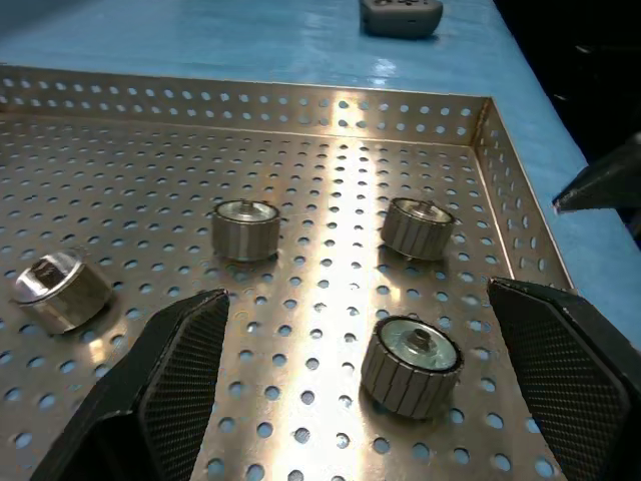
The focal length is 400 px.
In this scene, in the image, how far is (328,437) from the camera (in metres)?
0.149

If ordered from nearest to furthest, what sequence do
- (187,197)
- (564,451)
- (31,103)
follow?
(564,451), (187,197), (31,103)

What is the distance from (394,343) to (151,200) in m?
0.171

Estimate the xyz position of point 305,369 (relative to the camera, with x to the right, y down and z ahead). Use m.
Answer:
(-0.006, 0.053, 0.168)

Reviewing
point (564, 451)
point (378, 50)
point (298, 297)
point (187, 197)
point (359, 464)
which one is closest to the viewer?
point (564, 451)

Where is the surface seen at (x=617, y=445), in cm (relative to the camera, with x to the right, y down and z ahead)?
(4.6, 3.1, 6.1)

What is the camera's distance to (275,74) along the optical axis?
36.9cm

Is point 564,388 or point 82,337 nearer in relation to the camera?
point 564,388

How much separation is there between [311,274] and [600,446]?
0.150 m

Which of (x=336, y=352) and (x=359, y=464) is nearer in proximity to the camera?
(x=359, y=464)

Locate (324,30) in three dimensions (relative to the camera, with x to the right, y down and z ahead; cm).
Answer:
(0.5, -24.6, 45.1)

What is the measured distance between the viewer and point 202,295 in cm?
9.4

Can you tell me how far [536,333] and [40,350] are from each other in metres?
0.193

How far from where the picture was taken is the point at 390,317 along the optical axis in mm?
167

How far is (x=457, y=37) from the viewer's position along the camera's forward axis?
0.469 m

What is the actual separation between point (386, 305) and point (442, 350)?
0.141 ft

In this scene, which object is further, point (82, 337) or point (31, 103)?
point (31, 103)

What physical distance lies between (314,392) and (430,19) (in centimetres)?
44.4

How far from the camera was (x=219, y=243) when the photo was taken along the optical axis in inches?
7.89

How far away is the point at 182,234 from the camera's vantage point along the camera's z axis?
0.221 metres

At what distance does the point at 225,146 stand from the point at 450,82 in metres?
0.234

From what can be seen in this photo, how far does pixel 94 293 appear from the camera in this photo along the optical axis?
18.0 cm

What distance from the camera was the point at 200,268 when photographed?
206 mm
